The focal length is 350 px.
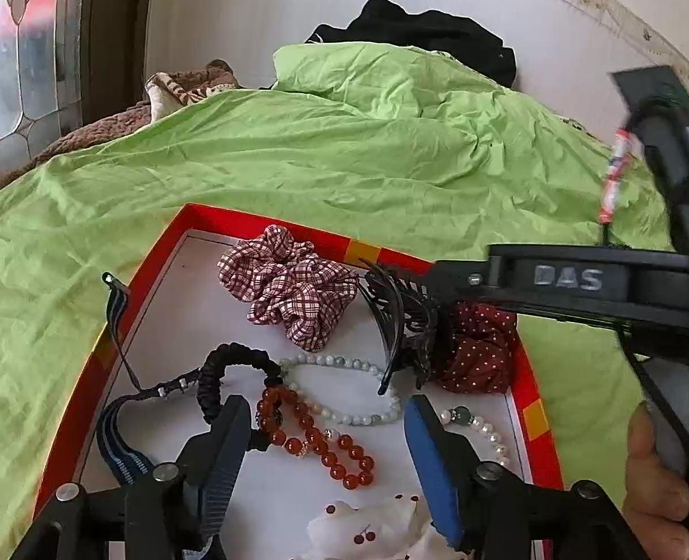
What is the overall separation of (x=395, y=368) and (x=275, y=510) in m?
0.100

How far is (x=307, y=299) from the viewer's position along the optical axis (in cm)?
19.0

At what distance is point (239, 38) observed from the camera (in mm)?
776

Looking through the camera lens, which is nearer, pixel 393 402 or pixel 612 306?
pixel 612 306

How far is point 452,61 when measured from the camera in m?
0.529

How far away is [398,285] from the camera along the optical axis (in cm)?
22.3

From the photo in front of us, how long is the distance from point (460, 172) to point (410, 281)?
340mm

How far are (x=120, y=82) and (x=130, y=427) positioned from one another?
1.020 metres

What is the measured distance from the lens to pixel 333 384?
196 millimetres

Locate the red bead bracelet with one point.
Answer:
(317, 439)

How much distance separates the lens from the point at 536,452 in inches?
7.28

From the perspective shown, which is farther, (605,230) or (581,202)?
(581,202)

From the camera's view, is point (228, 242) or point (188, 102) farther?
point (188, 102)

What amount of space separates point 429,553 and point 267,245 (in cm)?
19.4

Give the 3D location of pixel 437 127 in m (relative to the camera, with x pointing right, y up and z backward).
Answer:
(0.142, 0.236, -0.491)

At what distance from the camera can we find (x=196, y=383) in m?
0.170

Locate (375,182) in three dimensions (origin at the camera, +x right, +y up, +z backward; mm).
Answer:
(38, 119, -415)

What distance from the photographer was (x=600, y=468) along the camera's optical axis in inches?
7.85
